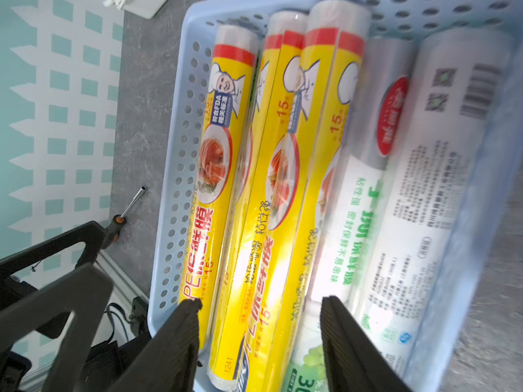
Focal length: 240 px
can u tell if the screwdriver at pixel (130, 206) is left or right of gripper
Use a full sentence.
From the hand's current position, the screwdriver at pixel (130, 206) is to the left.
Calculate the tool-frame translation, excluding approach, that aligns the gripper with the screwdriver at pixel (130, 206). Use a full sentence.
To center the screwdriver at pixel (130, 206) on the tool axis, the gripper moves 25.0 centimetres to the left and 16.4 centimetres down.
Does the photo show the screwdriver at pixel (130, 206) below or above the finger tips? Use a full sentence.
In the photo, the screwdriver at pixel (130, 206) is above the finger tips.
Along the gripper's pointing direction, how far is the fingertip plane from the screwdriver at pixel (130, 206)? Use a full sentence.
The approach depth from the fingertips to the screwdriver at pixel (130, 206) is about 33.5 centimetres.
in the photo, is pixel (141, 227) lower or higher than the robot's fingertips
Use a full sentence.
In the photo, pixel (141, 227) appears higher than the robot's fingertips.
